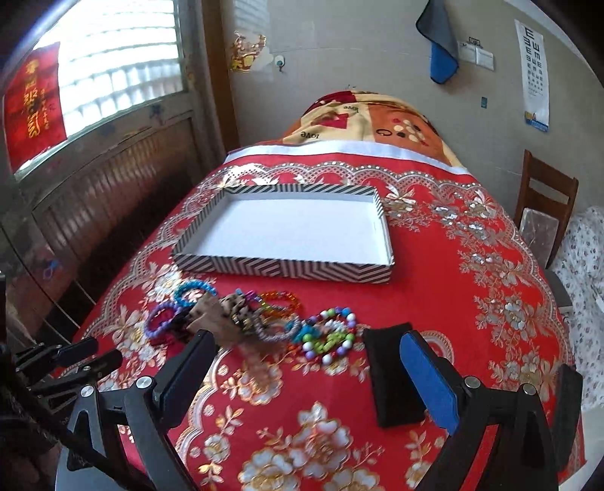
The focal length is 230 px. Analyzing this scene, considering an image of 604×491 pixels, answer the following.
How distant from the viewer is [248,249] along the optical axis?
14.67 inches

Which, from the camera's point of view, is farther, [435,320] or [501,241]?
[501,241]

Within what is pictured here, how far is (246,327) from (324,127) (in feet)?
1.992

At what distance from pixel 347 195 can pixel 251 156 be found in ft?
1.045

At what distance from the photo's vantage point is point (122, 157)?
1.351ft

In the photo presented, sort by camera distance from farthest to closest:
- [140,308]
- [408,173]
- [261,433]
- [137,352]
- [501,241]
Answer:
[408,173] > [501,241] > [140,308] > [137,352] > [261,433]

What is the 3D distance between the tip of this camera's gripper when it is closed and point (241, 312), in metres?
0.128

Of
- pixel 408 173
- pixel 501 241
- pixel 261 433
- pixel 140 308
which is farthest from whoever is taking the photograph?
pixel 408 173

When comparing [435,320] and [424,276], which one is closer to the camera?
[435,320]

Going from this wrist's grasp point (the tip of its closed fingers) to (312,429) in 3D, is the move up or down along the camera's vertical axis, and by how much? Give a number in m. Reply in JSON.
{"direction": "down", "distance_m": 0.118}

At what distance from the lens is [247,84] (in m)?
0.709

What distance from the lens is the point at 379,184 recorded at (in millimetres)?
499

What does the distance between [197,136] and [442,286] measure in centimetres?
87.7

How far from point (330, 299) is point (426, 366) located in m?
0.215

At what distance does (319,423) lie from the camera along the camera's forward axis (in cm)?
18.8

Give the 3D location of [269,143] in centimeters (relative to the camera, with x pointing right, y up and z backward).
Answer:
(-10.1, 36.3, -60.4)

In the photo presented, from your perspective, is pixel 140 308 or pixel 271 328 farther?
pixel 140 308

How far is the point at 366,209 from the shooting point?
0.436 metres

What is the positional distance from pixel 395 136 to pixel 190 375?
0.714 m

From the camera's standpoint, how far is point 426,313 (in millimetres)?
266

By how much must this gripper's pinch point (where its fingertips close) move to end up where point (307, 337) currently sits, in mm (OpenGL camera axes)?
(3, -37, -110)

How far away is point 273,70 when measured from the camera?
654mm

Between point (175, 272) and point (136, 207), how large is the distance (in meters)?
0.341

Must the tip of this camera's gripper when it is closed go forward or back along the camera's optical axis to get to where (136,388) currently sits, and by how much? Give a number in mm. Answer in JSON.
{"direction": "back", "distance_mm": 69}

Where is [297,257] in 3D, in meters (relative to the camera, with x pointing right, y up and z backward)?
(-0.010, 0.016, -0.352)

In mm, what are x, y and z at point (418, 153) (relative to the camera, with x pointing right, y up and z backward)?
(309, 307, -518)

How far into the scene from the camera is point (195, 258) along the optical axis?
32.1 centimetres
